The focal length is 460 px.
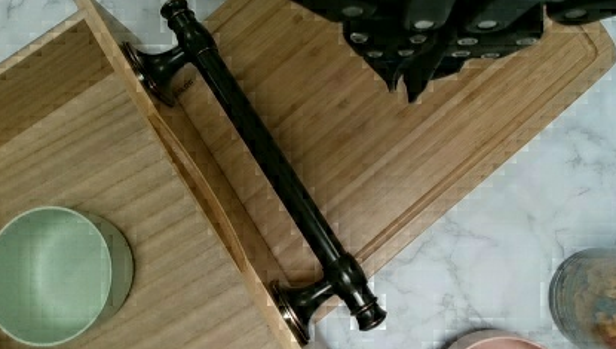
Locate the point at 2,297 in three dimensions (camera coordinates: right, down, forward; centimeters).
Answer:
(-26.1, 10.5, 39.6)

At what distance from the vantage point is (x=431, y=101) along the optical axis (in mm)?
441

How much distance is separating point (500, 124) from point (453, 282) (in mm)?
158

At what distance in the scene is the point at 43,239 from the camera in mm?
430

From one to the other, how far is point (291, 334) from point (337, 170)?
170mm

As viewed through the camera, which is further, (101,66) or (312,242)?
(101,66)

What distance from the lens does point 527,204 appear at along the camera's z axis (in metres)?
0.437

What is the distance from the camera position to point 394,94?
0.445m

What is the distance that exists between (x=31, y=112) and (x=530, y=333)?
509 millimetres

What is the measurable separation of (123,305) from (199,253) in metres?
0.084

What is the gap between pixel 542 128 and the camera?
1.410 ft

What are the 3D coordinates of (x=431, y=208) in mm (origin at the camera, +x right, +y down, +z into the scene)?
(116, 32, 431)

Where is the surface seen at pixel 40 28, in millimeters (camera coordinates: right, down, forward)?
(-286, -156, 495)

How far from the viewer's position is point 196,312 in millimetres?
423

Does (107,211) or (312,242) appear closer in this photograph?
(312,242)

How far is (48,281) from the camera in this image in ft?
1.417

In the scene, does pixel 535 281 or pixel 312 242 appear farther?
pixel 535 281

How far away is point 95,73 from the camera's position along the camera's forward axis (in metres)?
0.439

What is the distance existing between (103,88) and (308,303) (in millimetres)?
290

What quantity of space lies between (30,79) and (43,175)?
98mm

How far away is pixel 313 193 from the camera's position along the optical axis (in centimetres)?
44.1
